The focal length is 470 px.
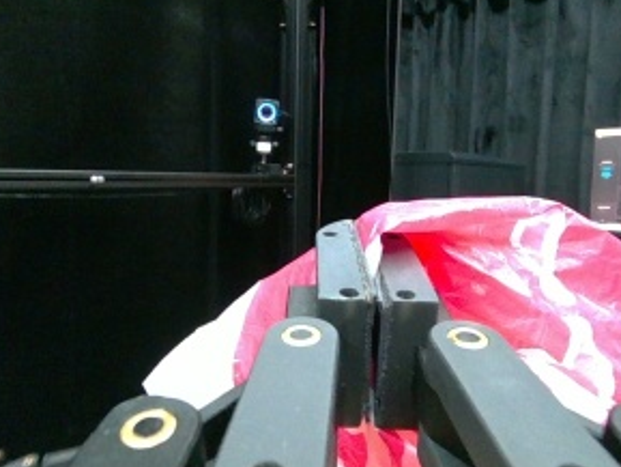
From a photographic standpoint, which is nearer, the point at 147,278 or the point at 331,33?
the point at 147,278

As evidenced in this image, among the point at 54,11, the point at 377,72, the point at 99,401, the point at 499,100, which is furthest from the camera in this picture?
the point at 499,100

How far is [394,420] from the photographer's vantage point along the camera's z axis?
0.266 feet

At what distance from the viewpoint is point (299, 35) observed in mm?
1456

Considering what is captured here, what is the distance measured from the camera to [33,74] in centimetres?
100.8

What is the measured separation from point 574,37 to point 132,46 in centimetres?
165.9

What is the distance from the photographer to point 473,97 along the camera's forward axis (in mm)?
2104

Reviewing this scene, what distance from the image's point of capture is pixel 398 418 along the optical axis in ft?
0.266

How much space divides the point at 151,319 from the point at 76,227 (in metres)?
0.325

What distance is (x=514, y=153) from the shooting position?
6.530ft

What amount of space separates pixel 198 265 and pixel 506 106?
4.872 feet

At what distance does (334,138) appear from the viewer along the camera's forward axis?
1.518 metres

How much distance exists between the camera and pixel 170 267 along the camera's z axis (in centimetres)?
129.4

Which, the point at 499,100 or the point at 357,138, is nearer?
the point at 357,138

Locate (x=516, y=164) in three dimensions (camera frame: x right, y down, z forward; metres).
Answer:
(0.805, -0.269, 1.806)

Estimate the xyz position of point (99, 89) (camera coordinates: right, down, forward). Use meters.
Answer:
(-0.501, -0.343, 1.110)

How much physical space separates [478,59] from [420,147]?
47.0cm
